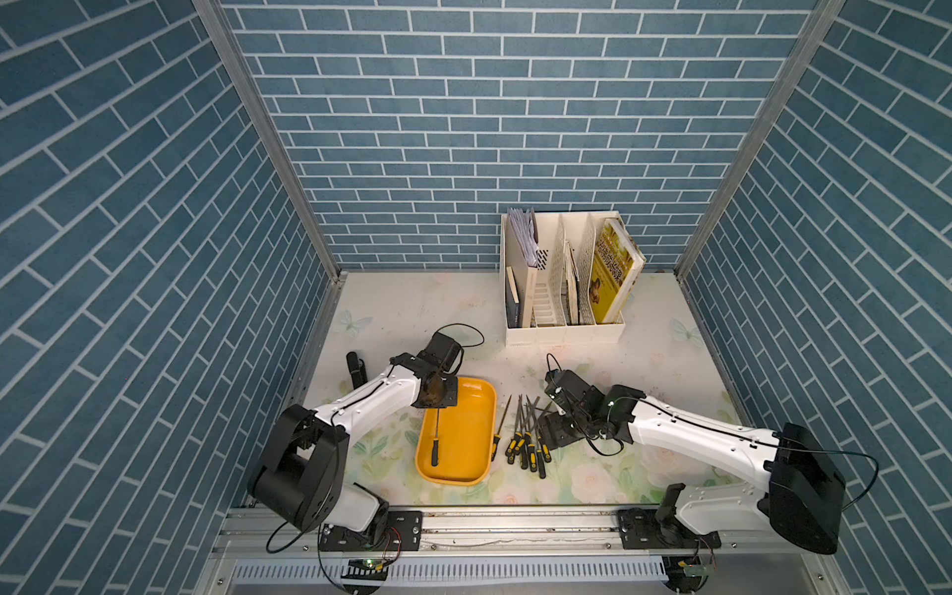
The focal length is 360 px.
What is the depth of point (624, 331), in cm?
101.0
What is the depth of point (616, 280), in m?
0.96
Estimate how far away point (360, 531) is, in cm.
62.4
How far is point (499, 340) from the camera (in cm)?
105.8
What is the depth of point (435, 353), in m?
0.71
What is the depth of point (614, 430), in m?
0.58
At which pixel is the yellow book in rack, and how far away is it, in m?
(618, 263), 0.941 m
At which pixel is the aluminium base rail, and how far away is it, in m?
(562, 544), 0.741 m
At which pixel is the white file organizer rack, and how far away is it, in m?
(560, 284), 1.032 m
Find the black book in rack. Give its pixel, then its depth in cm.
(514, 310), 93.3 cm
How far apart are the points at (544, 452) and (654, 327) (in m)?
0.52
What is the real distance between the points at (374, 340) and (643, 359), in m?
0.77
